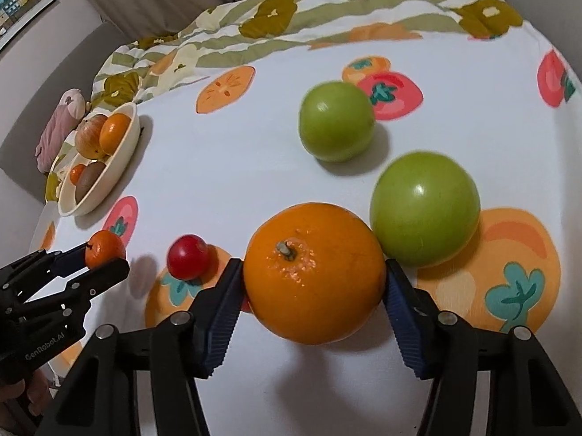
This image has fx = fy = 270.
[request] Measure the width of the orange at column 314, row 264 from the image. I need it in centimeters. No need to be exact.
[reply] Roughly 6 cm
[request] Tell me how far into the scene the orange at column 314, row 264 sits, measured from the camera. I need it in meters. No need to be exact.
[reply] Roughly 0.09 m
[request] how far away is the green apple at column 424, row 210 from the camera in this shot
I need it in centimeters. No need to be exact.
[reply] Roughly 10 cm
